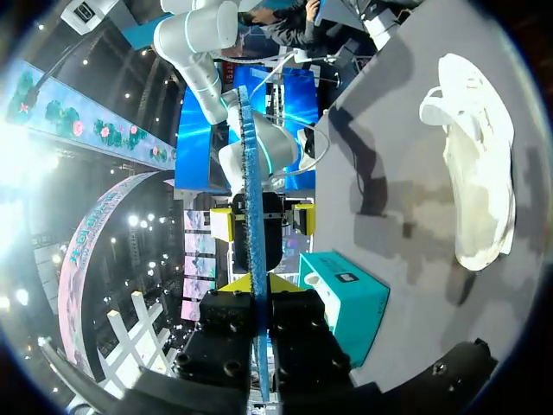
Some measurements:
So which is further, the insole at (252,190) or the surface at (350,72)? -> The surface at (350,72).
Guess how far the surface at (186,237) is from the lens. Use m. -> About 5.74 meters.
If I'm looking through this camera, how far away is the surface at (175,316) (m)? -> About 5.00 meters.
